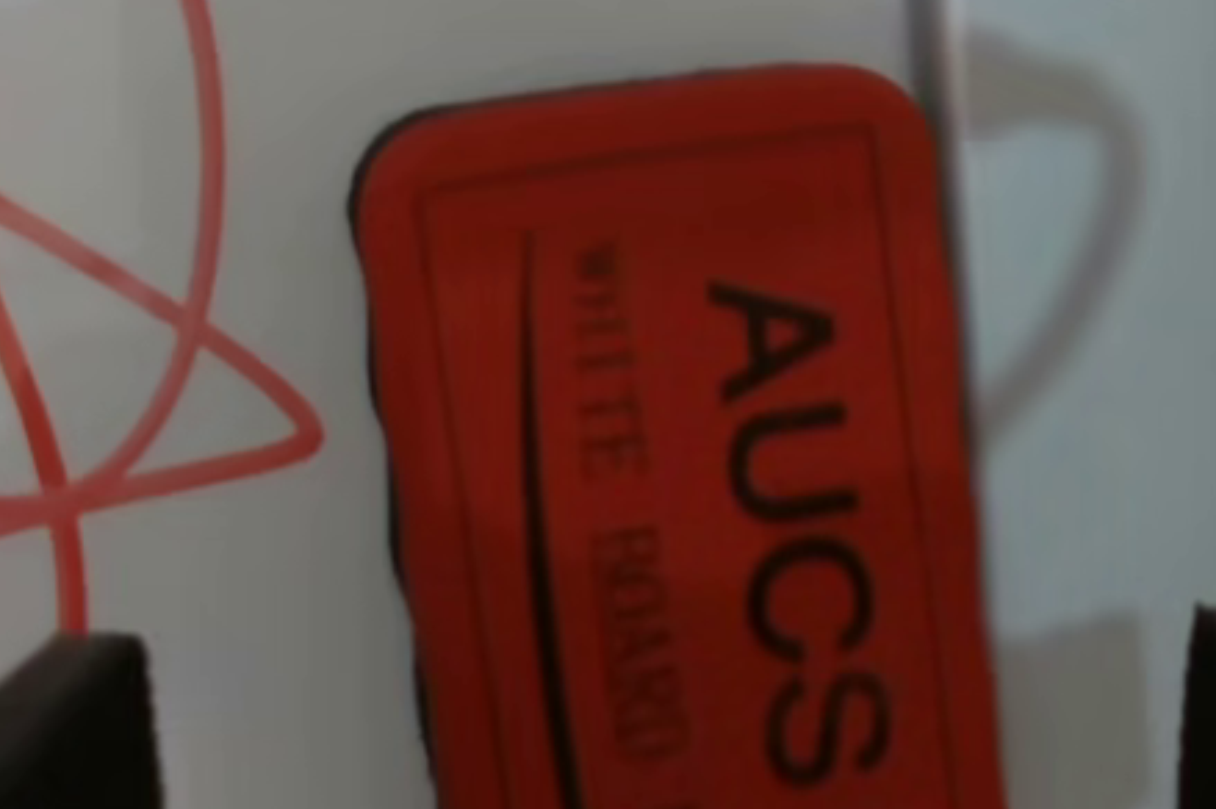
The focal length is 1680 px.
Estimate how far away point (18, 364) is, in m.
0.175
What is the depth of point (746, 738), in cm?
17.0
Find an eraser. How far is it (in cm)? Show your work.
Pixel: (666, 328)
Opposite edges: (401, 562), (970, 492)
Span in pixels = sqrt((970 - 401)^2 + (562 - 492)^2) = 573 px
Real span ≈ 5.8 cm
Depth = focal length * real span / span in pixels = 1680 * 5.8 / 573 = 17.0 cm
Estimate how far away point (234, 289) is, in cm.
17.7
